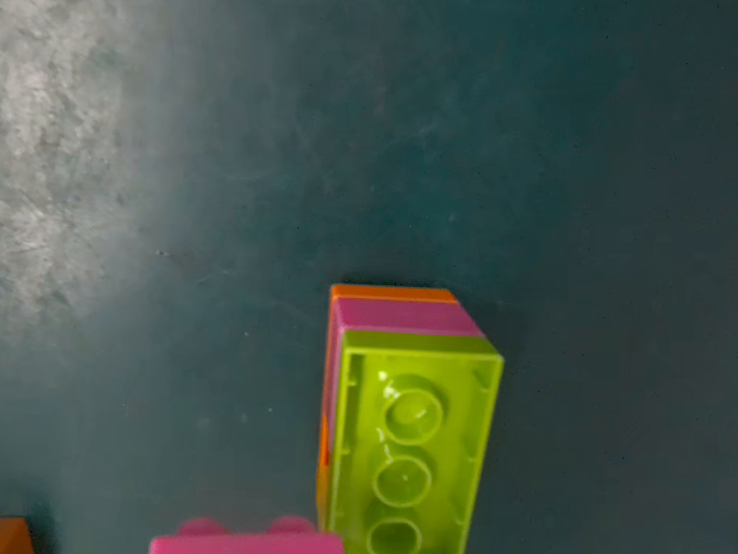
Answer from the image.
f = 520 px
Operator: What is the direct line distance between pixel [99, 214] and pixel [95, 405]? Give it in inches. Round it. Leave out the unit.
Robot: 2
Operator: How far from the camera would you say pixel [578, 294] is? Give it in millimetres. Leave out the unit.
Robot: 166
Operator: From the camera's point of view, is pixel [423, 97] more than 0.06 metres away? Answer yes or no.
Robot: Yes.
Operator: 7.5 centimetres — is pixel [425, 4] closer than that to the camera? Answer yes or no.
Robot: No.
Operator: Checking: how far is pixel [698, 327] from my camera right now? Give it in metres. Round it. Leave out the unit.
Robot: 0.17
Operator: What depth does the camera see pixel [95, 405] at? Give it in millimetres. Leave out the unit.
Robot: 152
